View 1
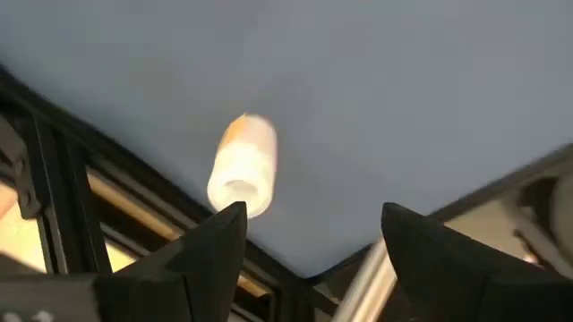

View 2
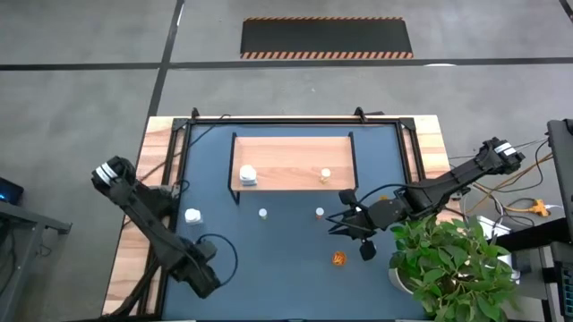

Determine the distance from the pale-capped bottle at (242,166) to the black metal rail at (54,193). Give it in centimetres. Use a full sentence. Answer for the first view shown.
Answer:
The Euclidean distance from the pale-capped bottle at (242,166) to the black metal rail at (54,193) measures 10.5 centimeters.
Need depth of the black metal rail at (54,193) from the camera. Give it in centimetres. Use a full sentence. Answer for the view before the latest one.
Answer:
The distance from the camera to the black metal rail at (54,193) is 15.3 centimeters.
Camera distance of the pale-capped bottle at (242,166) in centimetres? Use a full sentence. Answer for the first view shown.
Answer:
Measured from the camera, the pale-capped bottle at (242,166) is 13.8 centimeters away.
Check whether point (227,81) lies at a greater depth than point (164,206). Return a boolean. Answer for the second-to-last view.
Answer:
false
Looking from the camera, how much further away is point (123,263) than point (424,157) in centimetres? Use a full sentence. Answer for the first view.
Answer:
From the viewpoint, point (123,263) is farther than point (424,157) by approximately 3.6 centimeters.
